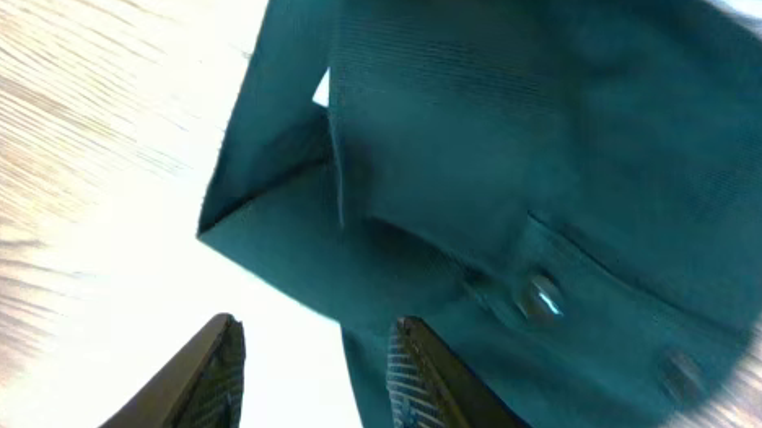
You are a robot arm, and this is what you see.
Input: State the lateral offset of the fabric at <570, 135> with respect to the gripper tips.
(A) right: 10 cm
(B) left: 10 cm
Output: (A) right: 10 cm
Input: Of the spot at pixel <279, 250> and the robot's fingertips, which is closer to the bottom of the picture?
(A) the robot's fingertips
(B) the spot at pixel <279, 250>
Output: (A) the robot's fingertips
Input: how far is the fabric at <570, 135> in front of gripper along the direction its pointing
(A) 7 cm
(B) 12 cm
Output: (B) 12 cm
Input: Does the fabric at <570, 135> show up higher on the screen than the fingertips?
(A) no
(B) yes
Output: (B) yes
